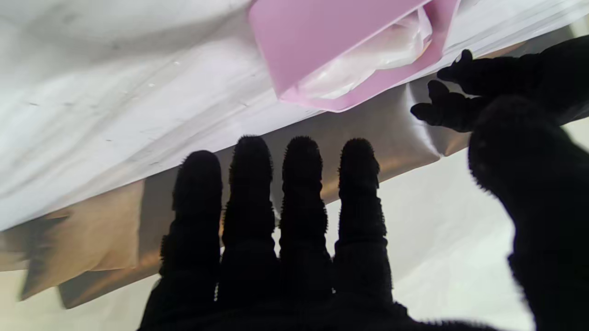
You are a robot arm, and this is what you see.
Query: Depth order question: does the point at (136, 143) come after the point at (463, 250) going away from the camera? True or false?
Result: False
Query: So how far away from us is the point at (271, 111) in this picture?
Result: The depth is 40.0 cm.
Query: Which is the more faraway one, the point at (25, 32) or the point at (428, 141)?
Result: The point at (428, 141) is the more distant one.
